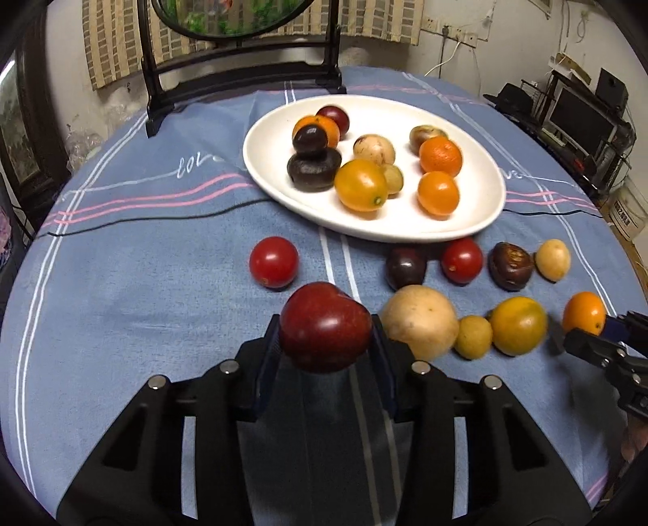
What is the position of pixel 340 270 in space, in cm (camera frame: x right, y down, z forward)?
(1.1, 0.9, 16.6)

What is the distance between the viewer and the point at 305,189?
20.1 centimetres

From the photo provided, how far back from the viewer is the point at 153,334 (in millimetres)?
127

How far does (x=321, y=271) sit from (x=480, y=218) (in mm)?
127

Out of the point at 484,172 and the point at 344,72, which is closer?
the point at 484,172

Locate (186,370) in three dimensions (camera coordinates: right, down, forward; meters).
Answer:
(-0.079, 0.066, 0.117)

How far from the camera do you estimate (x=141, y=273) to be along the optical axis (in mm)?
152

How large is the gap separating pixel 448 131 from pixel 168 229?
325mm

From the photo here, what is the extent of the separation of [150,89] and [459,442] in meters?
0.586

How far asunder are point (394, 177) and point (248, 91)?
14.98 inches

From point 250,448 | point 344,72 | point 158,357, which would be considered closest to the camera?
point 250,448

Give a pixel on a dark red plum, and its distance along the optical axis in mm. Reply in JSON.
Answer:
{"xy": [325, 326], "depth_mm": 93}

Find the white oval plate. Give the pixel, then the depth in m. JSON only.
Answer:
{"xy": [481, 219], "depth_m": 0.159}

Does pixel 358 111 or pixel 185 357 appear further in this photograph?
pixel 358 111

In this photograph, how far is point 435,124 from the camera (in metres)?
0.266

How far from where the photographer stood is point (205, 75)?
1.077 ft

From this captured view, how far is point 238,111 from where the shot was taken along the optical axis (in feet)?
1.043

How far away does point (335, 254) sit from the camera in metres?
0.167

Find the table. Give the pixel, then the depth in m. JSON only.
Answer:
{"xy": [121, 284], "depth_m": 0.145}

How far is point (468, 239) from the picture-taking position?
0.494 feet
